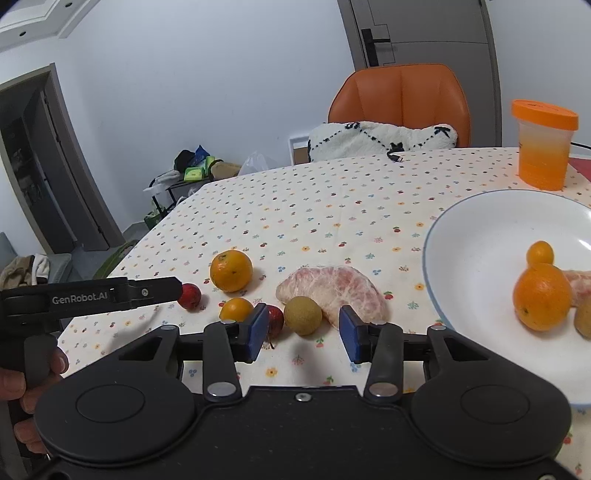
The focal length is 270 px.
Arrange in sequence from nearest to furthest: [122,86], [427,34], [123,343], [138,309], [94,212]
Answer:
[123,343]
[138,309]
[427,34]
[122,86]
[94,212]

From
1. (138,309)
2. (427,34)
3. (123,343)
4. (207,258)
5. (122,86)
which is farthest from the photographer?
(122,86)

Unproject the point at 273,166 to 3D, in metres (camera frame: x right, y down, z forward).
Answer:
(-0.182, -0.470, 1.609)

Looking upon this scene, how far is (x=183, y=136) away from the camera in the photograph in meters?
1.78

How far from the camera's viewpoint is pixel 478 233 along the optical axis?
7.72 inches

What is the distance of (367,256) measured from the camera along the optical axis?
0.790ft

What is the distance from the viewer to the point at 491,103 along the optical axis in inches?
47.61

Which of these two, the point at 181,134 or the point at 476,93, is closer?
the point at 476,93

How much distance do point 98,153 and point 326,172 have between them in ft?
8.63

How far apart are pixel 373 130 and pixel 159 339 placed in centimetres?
80.7

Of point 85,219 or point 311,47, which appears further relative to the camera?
point 85,219

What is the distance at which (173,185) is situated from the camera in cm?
181.5

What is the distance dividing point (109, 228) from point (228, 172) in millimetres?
1558

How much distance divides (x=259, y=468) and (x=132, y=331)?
0.26 m

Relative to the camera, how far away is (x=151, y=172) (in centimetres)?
202.0

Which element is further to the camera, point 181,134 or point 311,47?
point 181,134

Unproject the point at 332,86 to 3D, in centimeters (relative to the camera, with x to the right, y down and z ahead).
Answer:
(17.0, -92.3, 142.2)

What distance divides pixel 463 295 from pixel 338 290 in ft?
0.29

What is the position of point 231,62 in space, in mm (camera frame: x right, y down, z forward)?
(-449, -1138, 1418)

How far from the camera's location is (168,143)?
1.84 m

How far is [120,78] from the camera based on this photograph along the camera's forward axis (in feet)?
5.03

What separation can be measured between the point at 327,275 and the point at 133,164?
2443mm

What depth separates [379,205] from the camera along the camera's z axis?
0.31 m
